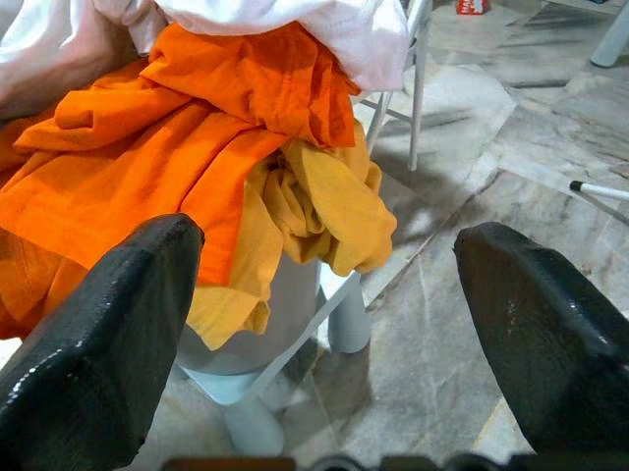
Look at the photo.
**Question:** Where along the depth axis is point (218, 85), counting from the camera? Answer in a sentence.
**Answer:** Its depth is about 0.243 m.

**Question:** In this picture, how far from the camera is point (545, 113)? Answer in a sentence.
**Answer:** It's about 1.299 m away.

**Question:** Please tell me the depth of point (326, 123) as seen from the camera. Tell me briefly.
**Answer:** Maybe 0.240 m.

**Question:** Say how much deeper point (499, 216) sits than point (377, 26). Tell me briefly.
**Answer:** Looks like 0.801 m.

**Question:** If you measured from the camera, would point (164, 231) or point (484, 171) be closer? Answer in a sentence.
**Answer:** It looks like point (164, 231) is nearer.

